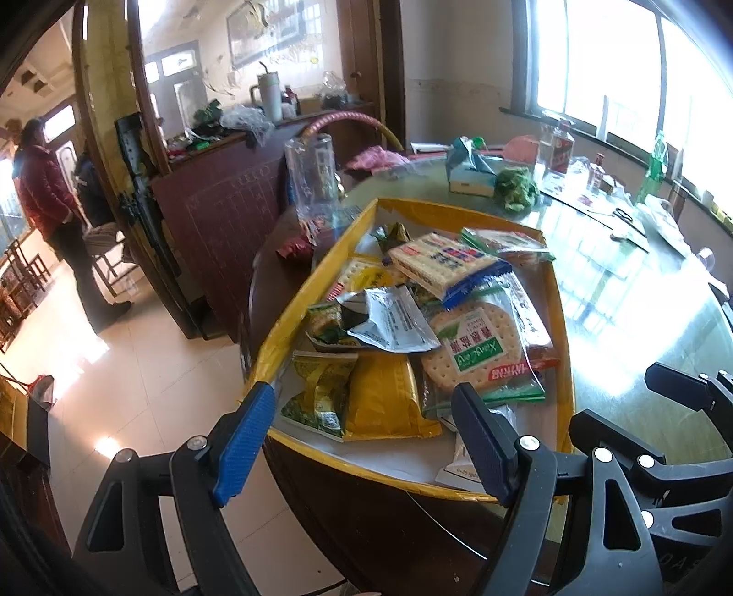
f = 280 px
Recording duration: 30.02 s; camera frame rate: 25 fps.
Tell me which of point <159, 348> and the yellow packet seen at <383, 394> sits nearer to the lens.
The yellow packet seen at <383, 394>
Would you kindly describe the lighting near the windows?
Bright daylight comes through the windows, leaving them overexposed and casting glare on the tabletop.
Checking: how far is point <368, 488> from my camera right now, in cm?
17.7 centimetres
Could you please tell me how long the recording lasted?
30.02 s
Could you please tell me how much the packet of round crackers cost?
Sorry, the photo can't tell me that.
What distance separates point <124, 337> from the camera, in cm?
130.7 centimetres
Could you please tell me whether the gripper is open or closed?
It is open.
